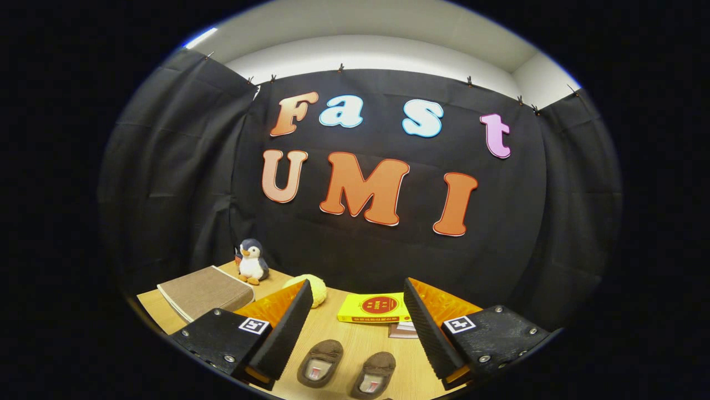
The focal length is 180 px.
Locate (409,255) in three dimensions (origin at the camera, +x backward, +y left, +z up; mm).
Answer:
(-795, -229, -257)

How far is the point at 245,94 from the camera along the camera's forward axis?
41.32 inches

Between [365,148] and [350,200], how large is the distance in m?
0.30

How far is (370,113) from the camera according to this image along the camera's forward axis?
816 millimetres

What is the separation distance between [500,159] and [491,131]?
0.17m

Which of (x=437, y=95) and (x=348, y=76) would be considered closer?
(x=437, y=95)

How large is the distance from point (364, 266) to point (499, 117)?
117.1cm

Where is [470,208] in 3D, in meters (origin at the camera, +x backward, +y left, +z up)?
(-0.725, -0.505, -0.003)

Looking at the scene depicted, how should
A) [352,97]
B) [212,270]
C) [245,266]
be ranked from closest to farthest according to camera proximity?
[212,270] → [245,266] → [352,97]

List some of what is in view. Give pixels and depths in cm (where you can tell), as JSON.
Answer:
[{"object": "brown-topped storage box", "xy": [206, 291]}, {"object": "plush penguin", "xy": [252, 262], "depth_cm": 66.3}, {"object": "yellow book", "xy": [373, 308], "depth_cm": 56.1}]

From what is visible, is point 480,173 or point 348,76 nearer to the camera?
point 480,173

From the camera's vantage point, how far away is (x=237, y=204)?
3.462 ft

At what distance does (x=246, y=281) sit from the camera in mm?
636

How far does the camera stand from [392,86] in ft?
2.56

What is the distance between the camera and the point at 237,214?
3.464 ft

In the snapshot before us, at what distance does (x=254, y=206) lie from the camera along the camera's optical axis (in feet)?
3.38

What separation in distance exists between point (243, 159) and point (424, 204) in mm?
1203

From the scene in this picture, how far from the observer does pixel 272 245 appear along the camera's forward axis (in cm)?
98.4
